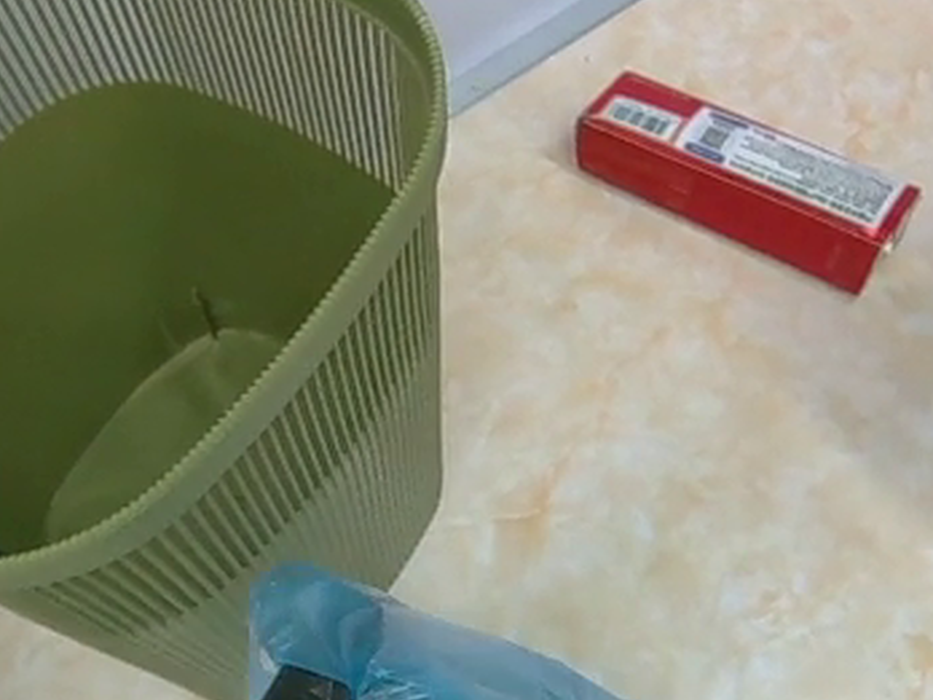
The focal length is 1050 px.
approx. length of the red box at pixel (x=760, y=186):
0.19 m
